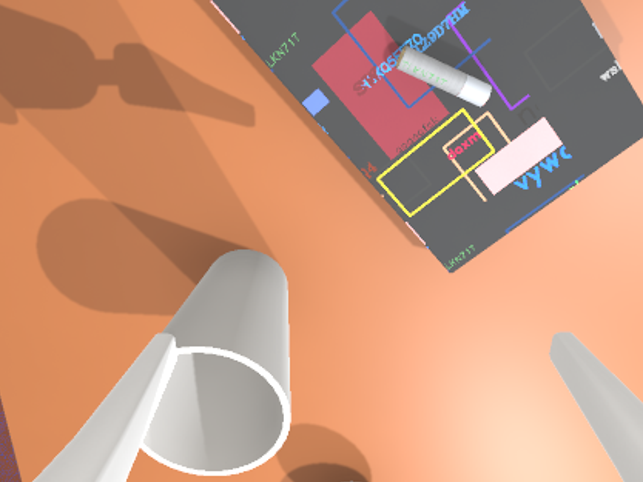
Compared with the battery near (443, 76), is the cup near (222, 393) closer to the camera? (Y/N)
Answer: N
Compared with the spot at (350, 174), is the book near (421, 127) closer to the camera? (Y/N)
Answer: Y
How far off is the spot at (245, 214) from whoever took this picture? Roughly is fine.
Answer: approx. 30 cm
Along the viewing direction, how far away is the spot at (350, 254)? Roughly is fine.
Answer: approx. 31 cm
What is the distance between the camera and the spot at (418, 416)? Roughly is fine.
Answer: approx. 36 cm
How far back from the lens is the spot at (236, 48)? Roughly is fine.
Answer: approx. 26 cm
